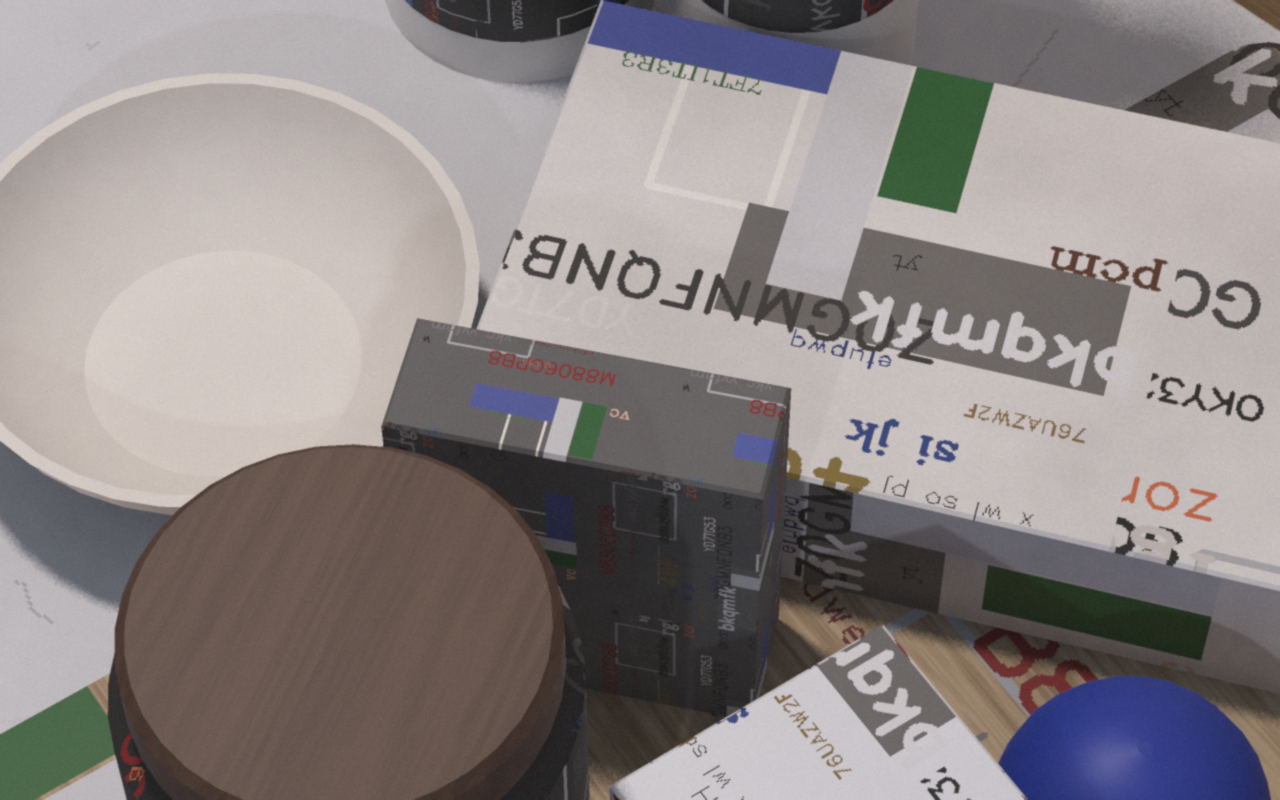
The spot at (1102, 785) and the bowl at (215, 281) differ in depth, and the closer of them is the spot at (1102, 785).
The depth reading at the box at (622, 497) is 70 cm.
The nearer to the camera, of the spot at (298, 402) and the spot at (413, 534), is the spot at (413, 534).
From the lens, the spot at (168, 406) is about 80 cm away.
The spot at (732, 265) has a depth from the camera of 78 cm.
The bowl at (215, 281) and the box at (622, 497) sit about 16 cm from each other.
